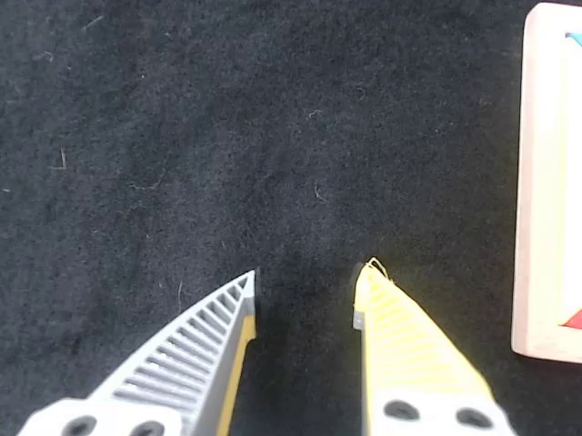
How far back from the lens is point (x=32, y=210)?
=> 5.9in
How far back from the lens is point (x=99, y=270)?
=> 5.7in
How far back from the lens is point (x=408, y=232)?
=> 5.5in
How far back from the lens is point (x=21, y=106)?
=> 6.1in
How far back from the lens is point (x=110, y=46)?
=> 6.2in
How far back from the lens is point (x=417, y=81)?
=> 5.8in
